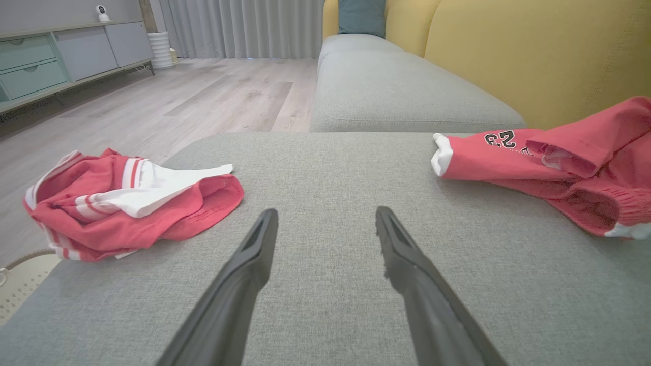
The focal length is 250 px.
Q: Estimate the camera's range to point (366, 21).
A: 230.9 cm
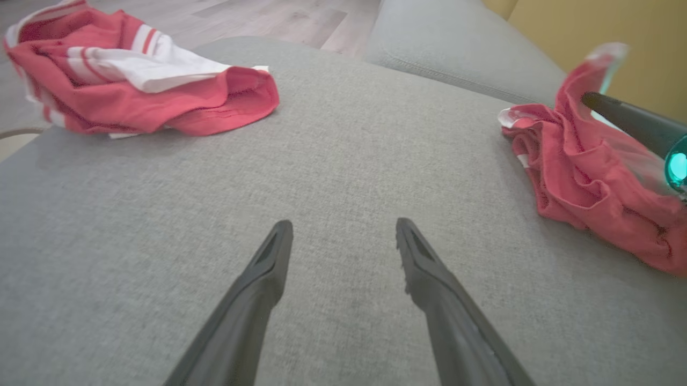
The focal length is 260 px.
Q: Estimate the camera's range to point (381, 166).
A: 20.4 cm
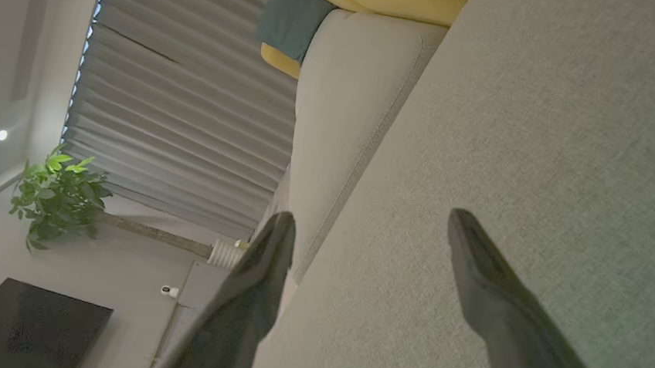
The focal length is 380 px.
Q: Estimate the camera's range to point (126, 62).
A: 369.0 cm
